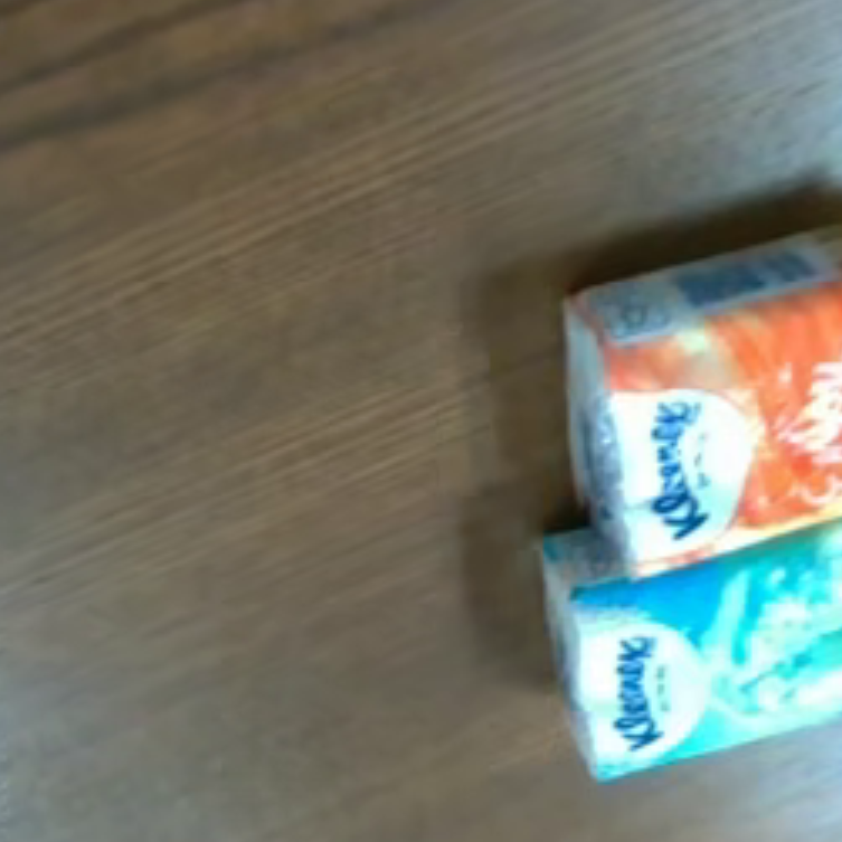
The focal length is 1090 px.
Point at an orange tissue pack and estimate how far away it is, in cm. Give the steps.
Location: (776, 357)
Edge pixels: (749, 251), (819, 520)
Size in pixels = sqrt((819 - 749)**2 + (520 - 251)**2) = 278 px
True size ~ 5.4 cm
Distance from the camera = focal length * true size / size in pixels = 1090 * 5.4 / 278 = 21.2 cm
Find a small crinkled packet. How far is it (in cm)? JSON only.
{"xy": [722, 652], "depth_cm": 22.6}
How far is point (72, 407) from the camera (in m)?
0.198
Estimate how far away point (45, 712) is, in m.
0.230
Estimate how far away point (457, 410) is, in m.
0.217
